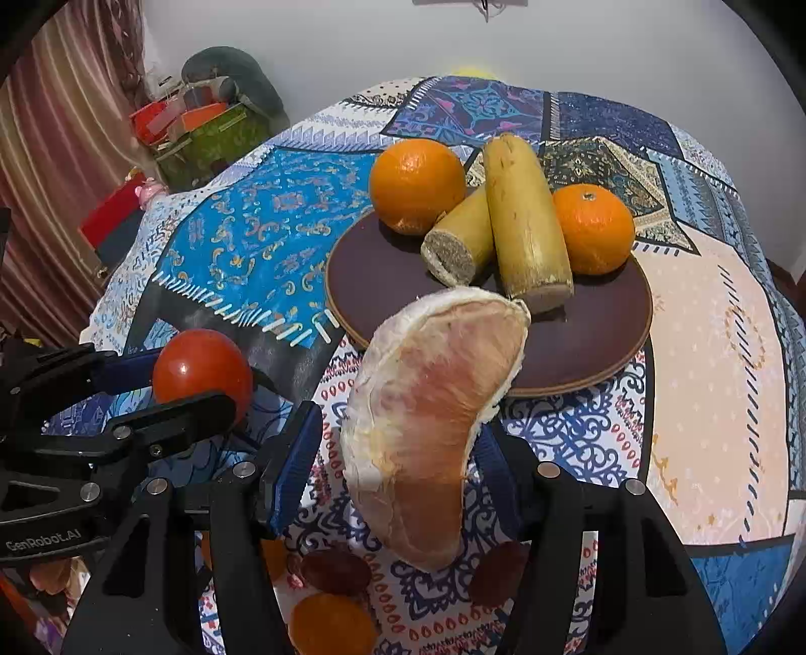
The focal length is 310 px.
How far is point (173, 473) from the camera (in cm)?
13.3
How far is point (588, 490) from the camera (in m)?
0.066
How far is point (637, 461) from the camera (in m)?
0.101
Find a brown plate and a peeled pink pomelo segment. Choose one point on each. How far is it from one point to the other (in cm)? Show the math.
Brown plate: pixel (578, 344), depth ≈ 13.1 cm
Peeled pink pomelo segment: pixel (438, 367), depth ≈ 9.4 cm
Gap across the image ≈ 7.5 cm
Depth gap = 13.1 − 9.4 = 3.7 cm
Straight-line distance = √(gap across the image² + depth gap²) = √(7.5² + 3.7²) = 8.4 cm
